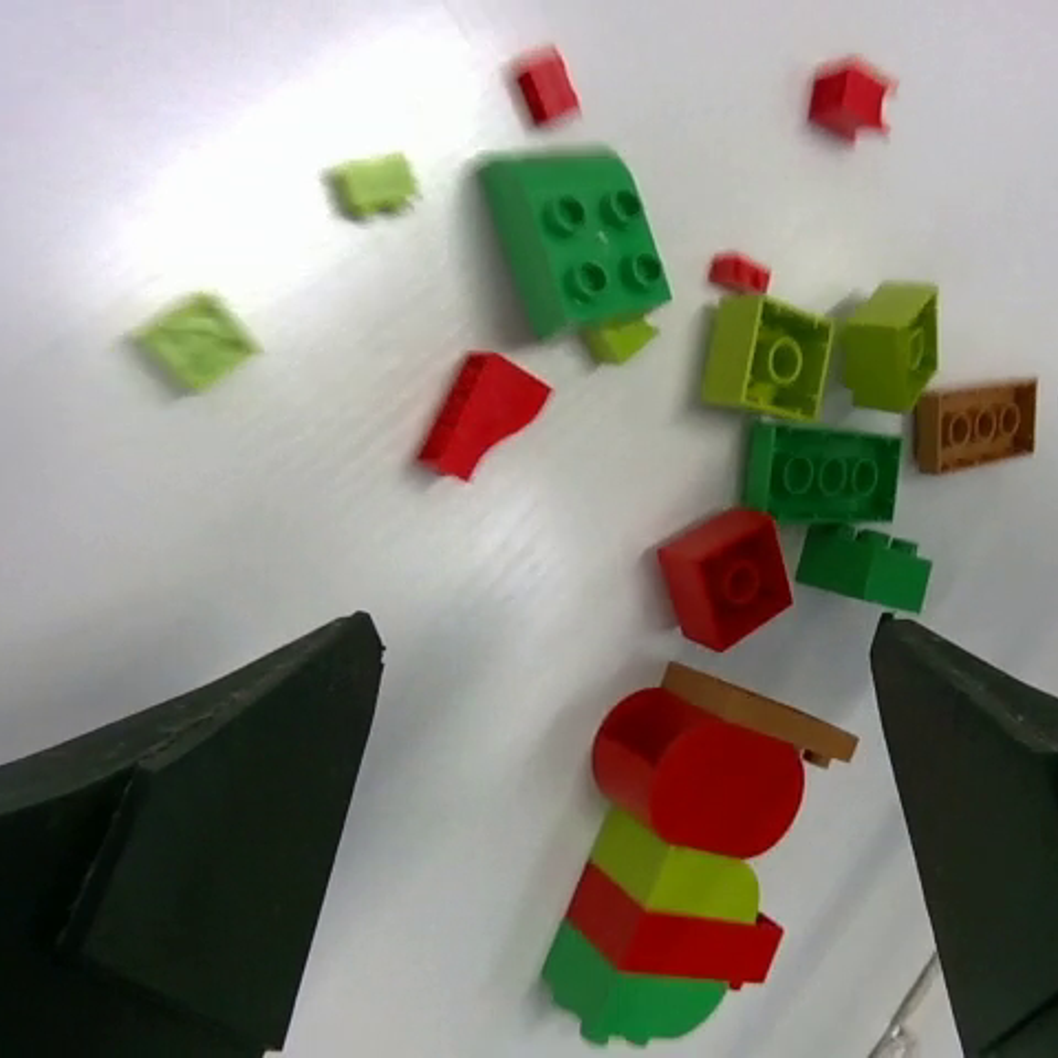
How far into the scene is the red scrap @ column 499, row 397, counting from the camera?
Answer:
8.4 in
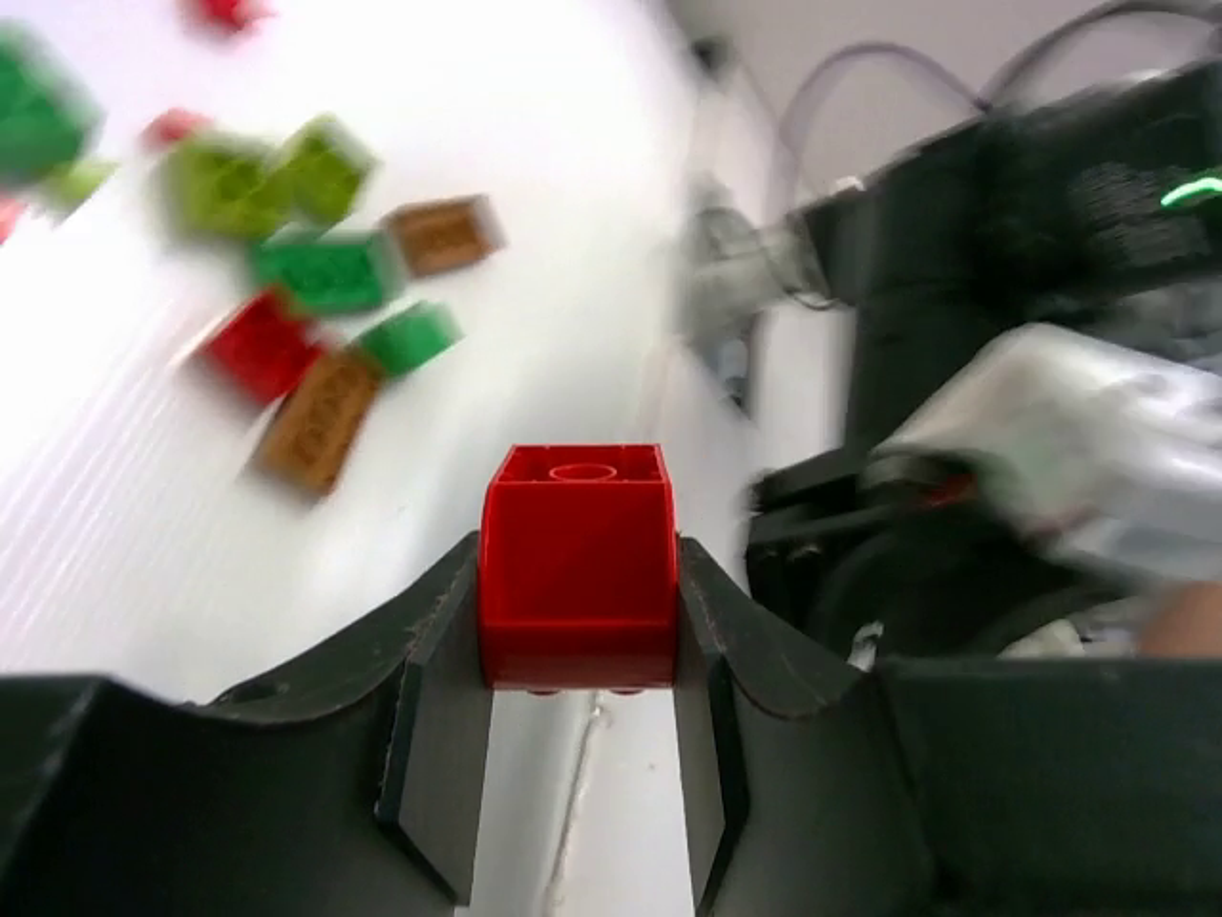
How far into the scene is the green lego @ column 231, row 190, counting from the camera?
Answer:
11.3 in
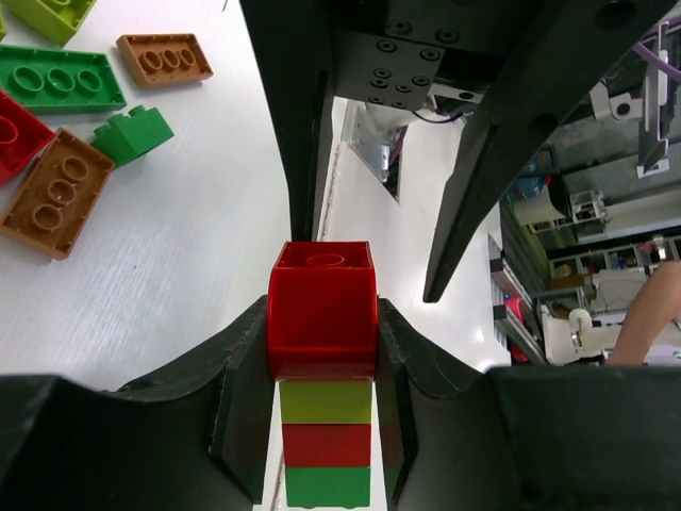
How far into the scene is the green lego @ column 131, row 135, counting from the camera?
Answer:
9.1 in
